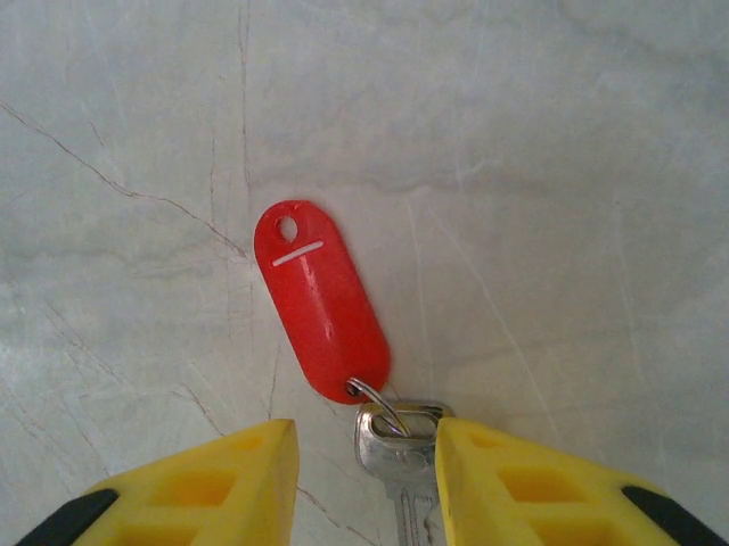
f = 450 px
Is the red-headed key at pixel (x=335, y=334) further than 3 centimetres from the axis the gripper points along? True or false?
False.
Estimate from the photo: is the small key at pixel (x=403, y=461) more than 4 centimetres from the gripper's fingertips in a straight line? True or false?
False.
